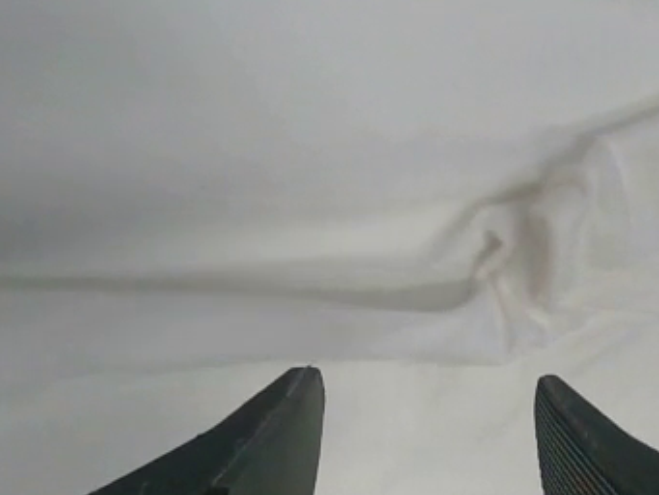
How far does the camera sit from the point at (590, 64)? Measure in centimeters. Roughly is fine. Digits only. 24
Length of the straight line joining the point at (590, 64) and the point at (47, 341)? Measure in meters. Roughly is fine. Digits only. 0.18
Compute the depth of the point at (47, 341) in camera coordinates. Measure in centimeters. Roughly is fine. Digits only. 20
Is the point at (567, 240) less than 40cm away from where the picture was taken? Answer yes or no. yes
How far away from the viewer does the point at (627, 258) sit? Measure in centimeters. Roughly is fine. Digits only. 26
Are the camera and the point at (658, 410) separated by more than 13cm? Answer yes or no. yes
